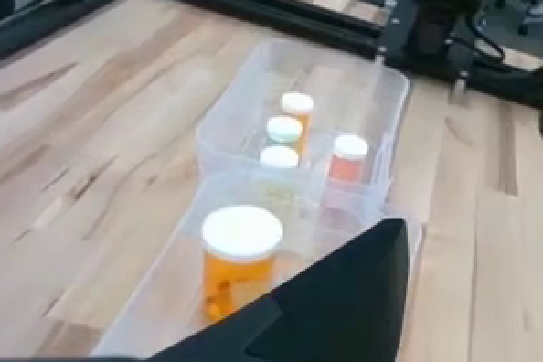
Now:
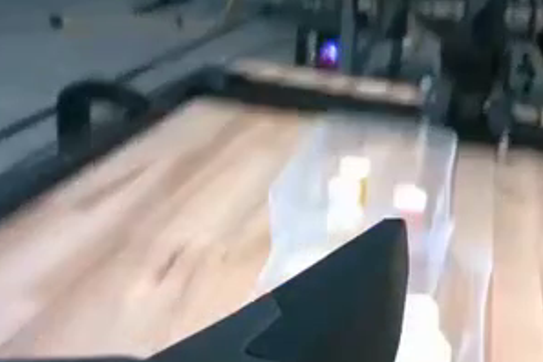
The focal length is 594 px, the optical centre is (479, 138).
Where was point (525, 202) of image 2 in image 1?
[472, 148]
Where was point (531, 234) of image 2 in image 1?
[471, 188]
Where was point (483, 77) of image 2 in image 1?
[450, 9]
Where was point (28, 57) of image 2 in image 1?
out of view
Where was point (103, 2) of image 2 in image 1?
out of view
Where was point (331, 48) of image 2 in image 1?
out of view
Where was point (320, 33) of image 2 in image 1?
out of view
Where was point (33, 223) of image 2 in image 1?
out of view
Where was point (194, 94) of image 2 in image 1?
out of view
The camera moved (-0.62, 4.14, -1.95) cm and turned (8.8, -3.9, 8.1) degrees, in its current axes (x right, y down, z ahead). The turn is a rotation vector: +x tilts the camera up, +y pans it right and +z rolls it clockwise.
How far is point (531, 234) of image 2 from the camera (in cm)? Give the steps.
Match in image 1: (471, 188)
Lens distortion: small
Without the rotation = (471, 188) rotated by (-8.8, 3.9, -8.1) degrees = (526, 279)
Disparity in y = 279 - 234 = 45 px
Pixels from centre = 279 - 138 = 141 px
Depth = (focal length × move down - pixels from centre × move ahead) / disparity = (594 × 4.14 - 141 × (-1.95)) / 45 = (2459.16 - (-274.95)) / 45 = 2734.11 / 45 = 60.8 cm
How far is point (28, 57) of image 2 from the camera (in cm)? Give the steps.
Match in image 1: out of view, so can't triangulate
Estimated depth ≈ 311.8 cm
